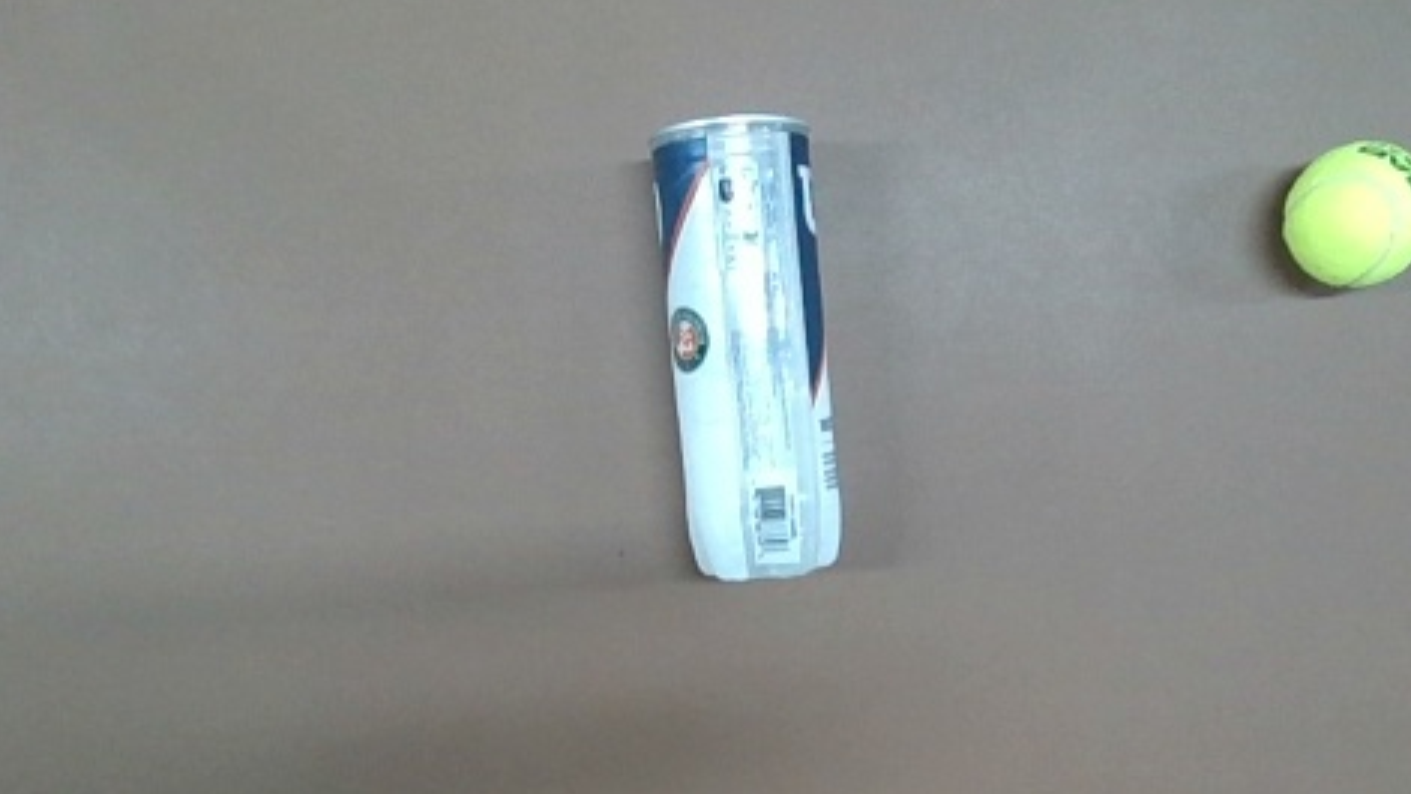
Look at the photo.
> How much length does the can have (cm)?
20.4 centimetres
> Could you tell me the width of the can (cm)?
7.3 centimetres
